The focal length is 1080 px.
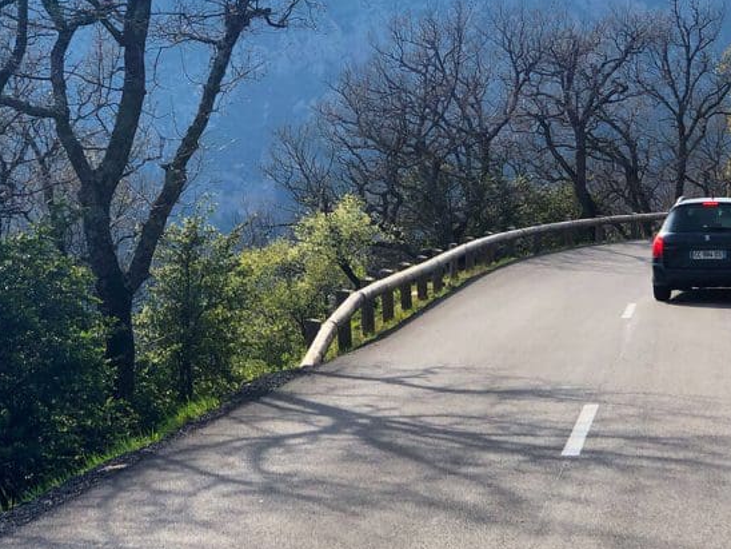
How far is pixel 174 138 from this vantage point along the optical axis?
2204cm

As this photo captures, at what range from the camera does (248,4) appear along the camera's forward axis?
791 inches

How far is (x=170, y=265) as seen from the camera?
16990 mm

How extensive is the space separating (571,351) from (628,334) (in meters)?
1.54

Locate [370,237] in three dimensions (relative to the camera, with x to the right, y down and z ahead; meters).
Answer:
(0.16, -1.15, 33.28)

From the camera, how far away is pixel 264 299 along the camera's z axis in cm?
2486

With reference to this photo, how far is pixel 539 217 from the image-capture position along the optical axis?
42572 mm

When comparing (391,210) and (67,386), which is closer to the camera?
(67,386)

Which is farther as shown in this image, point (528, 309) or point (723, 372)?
point (528, 309)

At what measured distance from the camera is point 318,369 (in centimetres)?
1245

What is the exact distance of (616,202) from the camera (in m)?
57.2

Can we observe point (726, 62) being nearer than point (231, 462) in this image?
No

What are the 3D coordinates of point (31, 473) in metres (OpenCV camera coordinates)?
(-3.25, 1.92, 11.17)

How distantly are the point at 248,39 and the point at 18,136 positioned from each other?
10.4 metres

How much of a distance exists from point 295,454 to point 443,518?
82.7 inches

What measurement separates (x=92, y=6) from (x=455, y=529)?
13.0m

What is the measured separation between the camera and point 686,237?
55.4 feet

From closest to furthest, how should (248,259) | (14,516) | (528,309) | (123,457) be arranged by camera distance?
1. (14,516)
2. (123,457)
3. (528,309)
4. (248,259)

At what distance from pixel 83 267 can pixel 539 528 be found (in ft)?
28.1

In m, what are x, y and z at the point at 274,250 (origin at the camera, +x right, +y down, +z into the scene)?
(-2.91, -0.80, 35.39)

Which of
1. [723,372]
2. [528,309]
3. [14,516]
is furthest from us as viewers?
[528,309]

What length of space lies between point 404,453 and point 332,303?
15.1 metres

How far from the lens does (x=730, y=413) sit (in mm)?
8669
